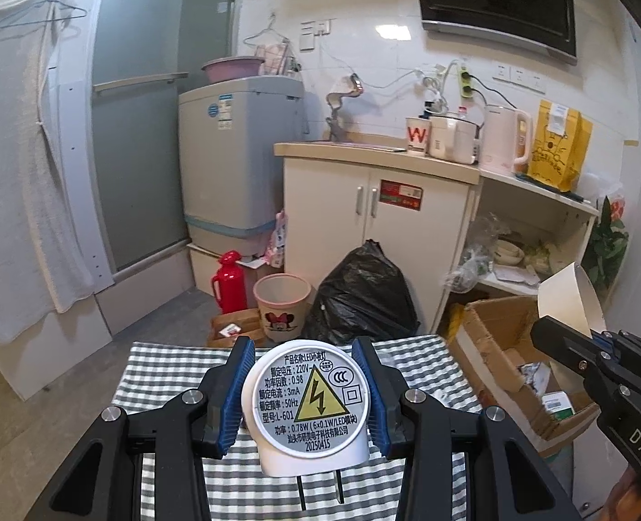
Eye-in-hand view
The point at x=428, y=54 — depth? (Unit: millimeters) Around 941mm.
what depth is the point at x=437, y=323 at
(Unit: millimeters) That's 1011mm.
What depth does the camera see the point at x=253, y=158 at? (Unit: millimeters) Depth: 1030mm.
Where along the depth axis is the point at x=74, y=177, counting from the camera? (Unit: millimeters) 750mm.
Say whether the point at x=251, y=285 sits closer to the lens than the point at x=258, y=312 does. Answer yes or no. No.
